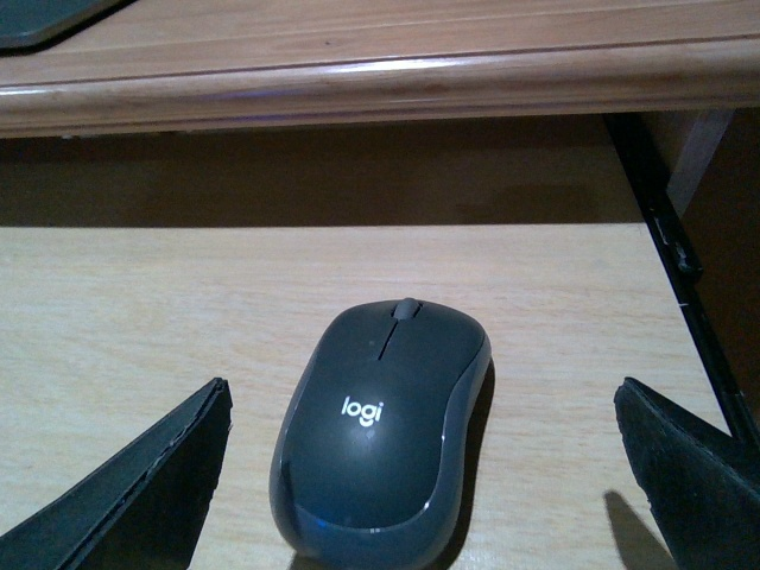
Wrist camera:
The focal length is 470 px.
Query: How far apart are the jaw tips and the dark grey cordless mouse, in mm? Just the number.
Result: 27
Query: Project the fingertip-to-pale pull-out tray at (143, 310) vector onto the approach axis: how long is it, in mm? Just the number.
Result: 109
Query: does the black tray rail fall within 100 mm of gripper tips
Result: Nope.
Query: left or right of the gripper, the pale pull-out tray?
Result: left
